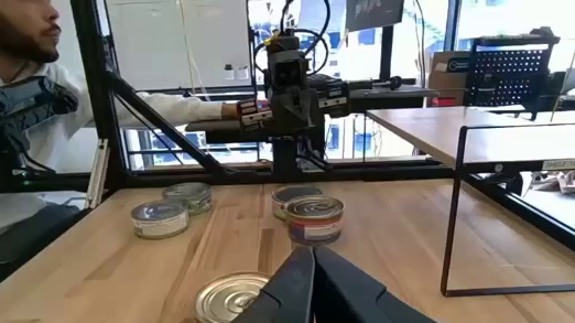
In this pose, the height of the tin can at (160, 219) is three centimetres.
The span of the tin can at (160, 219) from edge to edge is eight centimetres.
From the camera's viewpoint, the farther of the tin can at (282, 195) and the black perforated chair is the black perforated chair.
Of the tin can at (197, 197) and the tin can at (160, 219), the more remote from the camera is the tin can at (197, 197).
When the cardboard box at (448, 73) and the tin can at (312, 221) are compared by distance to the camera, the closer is the tin can.
